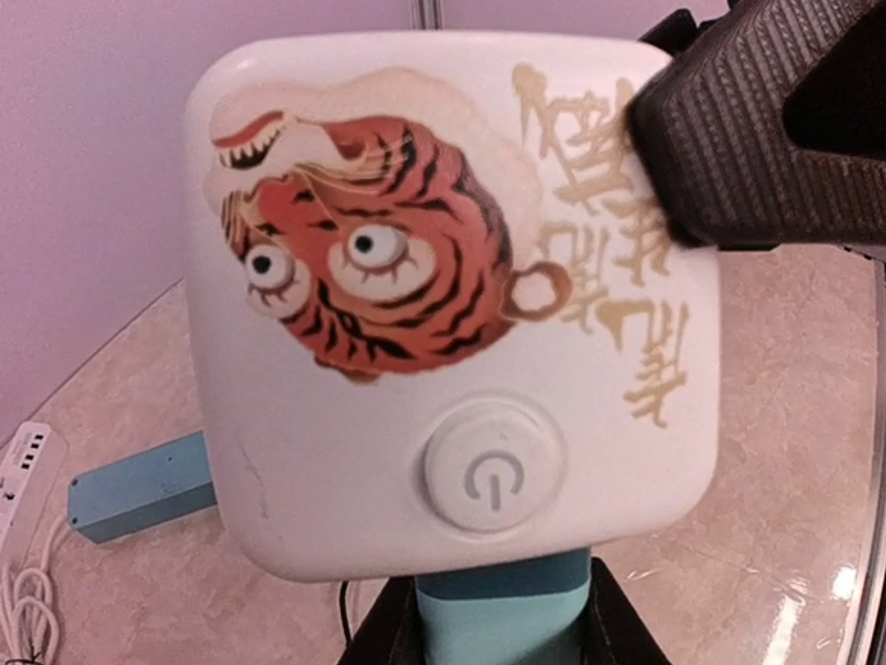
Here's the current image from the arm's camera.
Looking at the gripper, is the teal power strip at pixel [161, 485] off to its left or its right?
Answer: Left, judging by the image.
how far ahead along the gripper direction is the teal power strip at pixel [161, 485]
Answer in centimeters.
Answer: 18.2 cm or so.
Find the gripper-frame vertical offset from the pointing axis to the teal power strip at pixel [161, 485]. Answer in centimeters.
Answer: It's 17.1 cm down.
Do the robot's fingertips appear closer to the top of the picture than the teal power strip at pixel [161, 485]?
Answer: No.
